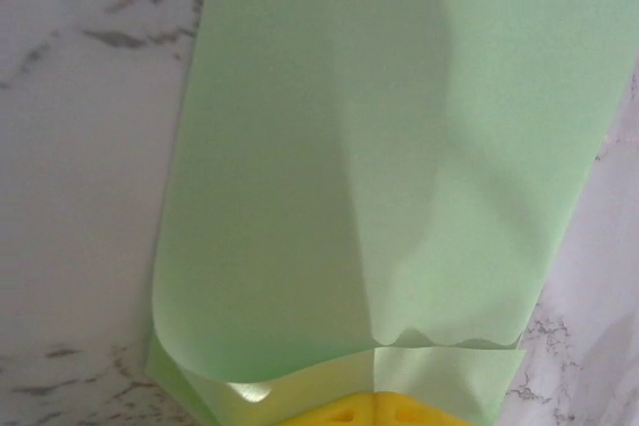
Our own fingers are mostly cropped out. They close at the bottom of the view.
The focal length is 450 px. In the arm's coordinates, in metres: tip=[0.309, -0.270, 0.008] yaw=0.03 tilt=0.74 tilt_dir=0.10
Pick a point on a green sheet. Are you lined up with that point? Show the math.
Green sheet: at (384, 156)
Going straight down, the gripper lands at: (372, 417)
Offset right in the image ≈ 0.002 m
Offset up in the image ≈ 0.054 m
Image right, in the arm's axes = (cos(yaw), sin(yaw)) = (cos(0.03), sin(0.03)) = (1.000, 0.030)
Image up, in the arm's axes = (-sin(yaw), cos(yaw)) = (-0.030, 1.000)
Move = offset right × image right + offset up × image up = 0.002 × (1.000, 0.030) + 0.054 × (-0.030, 1.000) = (0.000, 0.054) m
Goal = tip + move = (0.309, -0.270) + (0.000, 0.054) = (0.309, -0.216) m
Distance to move = √(0.000² + 0.054²) = 0.054 m
Lined up (within 0.02 m)? 0.054 ≥ 0.02, so no
